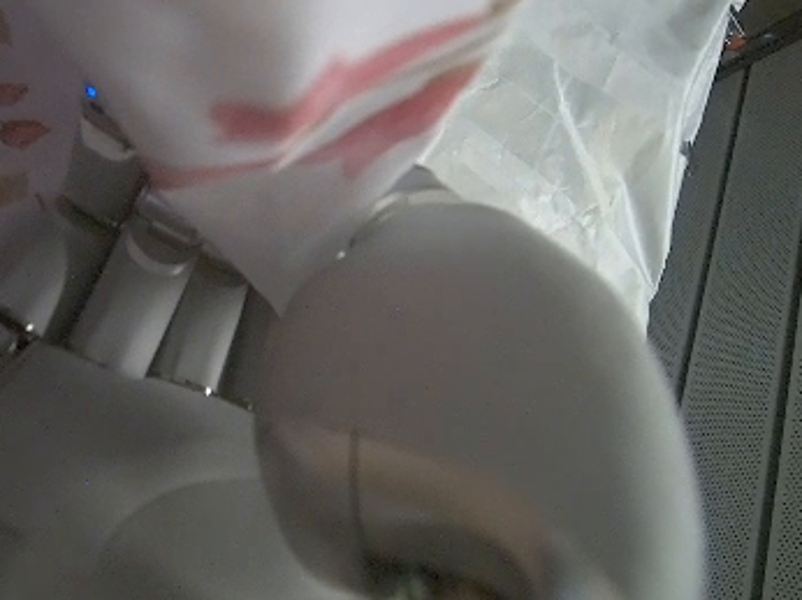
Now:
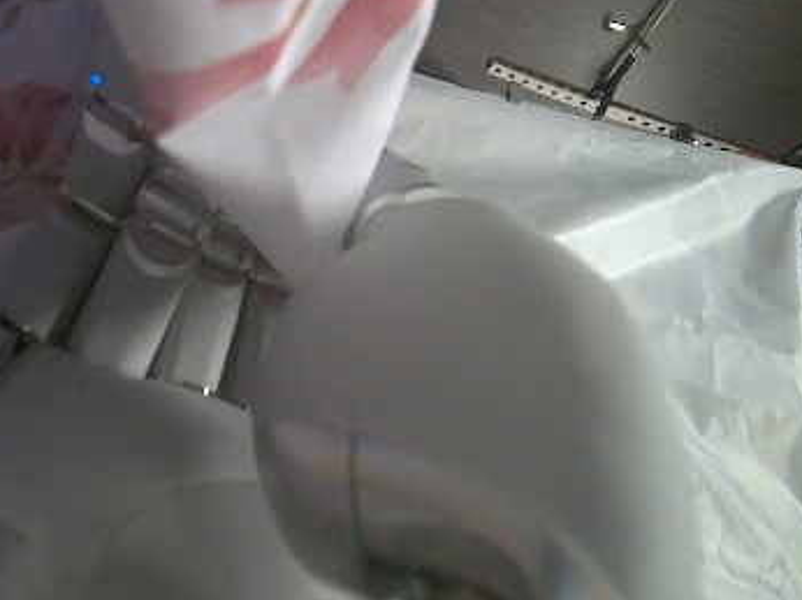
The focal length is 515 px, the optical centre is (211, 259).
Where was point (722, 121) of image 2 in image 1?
out of view
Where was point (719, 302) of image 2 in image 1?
[638, 32]
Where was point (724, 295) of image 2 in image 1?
[644, 30]
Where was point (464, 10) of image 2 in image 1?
out of view
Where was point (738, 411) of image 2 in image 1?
[613, 111]
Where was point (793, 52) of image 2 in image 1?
out of view
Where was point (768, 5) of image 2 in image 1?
out of view
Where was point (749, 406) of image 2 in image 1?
[623, 109]
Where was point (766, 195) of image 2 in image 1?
out of view
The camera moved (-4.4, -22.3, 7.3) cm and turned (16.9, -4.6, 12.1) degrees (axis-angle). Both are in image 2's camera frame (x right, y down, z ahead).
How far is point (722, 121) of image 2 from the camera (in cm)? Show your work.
Same point in image 1: out of view, so can't triangulate
Depth by eye: about 155.2 cm
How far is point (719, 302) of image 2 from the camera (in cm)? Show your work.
Same point in image 1: (638, 32)
Lens distortion: small, but non-square pixels can throw off triangulation
Depth by eye: about 57.4 cm
